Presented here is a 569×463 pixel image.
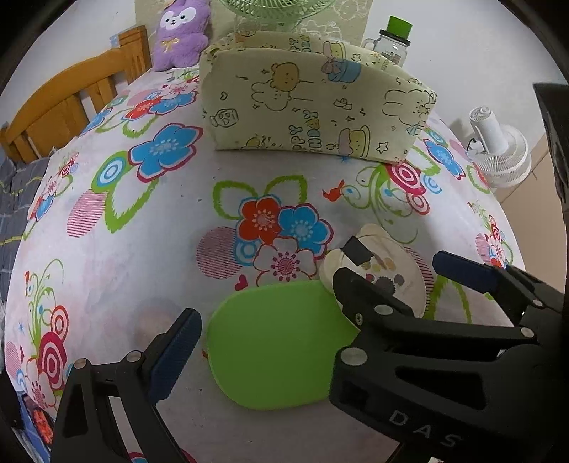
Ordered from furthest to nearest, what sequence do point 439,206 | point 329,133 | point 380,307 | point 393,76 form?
point 439,206 → point 329,133 → point 393,76 → point 380,307

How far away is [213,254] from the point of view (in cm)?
14.0

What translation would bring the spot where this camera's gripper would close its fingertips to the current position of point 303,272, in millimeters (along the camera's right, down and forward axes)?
(11, -20, 11)

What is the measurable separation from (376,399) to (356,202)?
0.512 feet

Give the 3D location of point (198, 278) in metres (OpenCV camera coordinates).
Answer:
(-0.057, 0.019, 0.132)

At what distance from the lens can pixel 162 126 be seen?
0.661ft

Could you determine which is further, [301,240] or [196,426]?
[301,240]

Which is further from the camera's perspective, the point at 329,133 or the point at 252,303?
the point at 329,133

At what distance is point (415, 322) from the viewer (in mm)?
61

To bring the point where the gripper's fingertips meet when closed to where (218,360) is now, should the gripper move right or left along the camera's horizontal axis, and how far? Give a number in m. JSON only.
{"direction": "left", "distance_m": 0.038}

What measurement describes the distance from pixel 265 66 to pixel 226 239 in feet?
0.411

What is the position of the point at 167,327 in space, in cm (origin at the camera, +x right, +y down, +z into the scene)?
(-7.4, 4.8, 11.5)

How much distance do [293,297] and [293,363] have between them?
3.9 cm

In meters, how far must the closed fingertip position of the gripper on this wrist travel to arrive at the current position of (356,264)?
0.050

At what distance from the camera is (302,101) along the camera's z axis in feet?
0.456

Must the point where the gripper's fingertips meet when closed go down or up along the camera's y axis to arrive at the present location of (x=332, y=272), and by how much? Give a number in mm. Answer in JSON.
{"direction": "up", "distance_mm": 21}

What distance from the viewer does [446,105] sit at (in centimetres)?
48.5

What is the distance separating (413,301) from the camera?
0.127m

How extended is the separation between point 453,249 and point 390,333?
170 millimetres

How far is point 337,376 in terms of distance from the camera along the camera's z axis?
52mm

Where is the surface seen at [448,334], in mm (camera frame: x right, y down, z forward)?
(50, 27, 51)

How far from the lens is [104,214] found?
0.467 feet

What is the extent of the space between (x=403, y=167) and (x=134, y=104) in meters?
0.411

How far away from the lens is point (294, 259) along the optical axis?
0.475 ft

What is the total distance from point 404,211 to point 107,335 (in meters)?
0.260

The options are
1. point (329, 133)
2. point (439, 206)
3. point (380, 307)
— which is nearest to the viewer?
point (380, 307)
